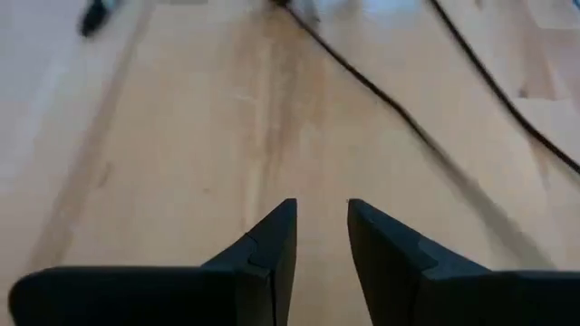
Along the viewing direction, how far away is the surface at <215, 47> in centimetres? Just the number. Answer: 21.9
Along the viewing direction, how far away is the surface at <513, 131> in centimetres? Just the number. Answer: 20.2
Along the viewing direction, how far away is the surface at <142, 32> in centimetres? Just the number. Answer: 22.1
Along the viewing direction, how far away is the surface at <547, 224> in centimetres? Just the number. Answer: 17.4
Along the viewing direction, how far away is the surface at <427, 54> in centimetres? Just the number. Answer: 22.8
